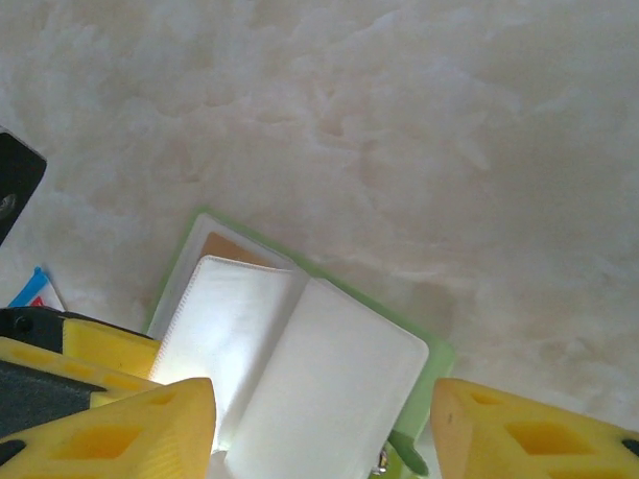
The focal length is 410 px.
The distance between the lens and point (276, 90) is 22 cm.
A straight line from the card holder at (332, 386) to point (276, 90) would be 15 cm long.
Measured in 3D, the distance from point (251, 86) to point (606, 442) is 21 cm.
